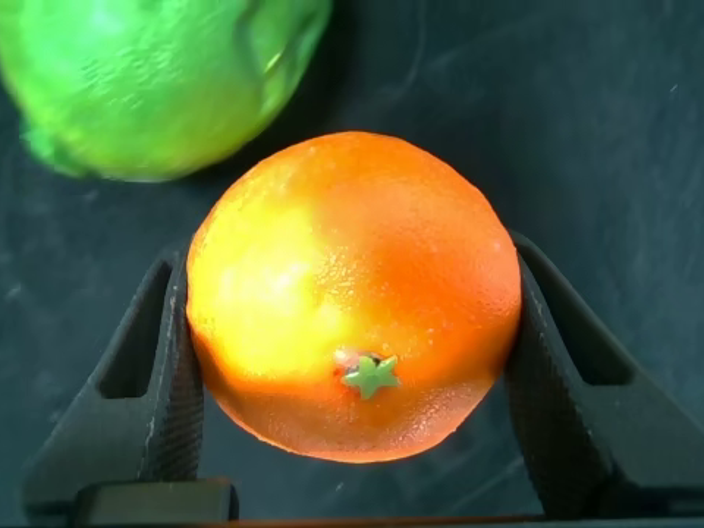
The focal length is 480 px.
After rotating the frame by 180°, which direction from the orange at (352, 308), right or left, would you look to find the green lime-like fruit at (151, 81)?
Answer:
right
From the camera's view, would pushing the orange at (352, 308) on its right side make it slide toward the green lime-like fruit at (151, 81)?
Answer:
yes
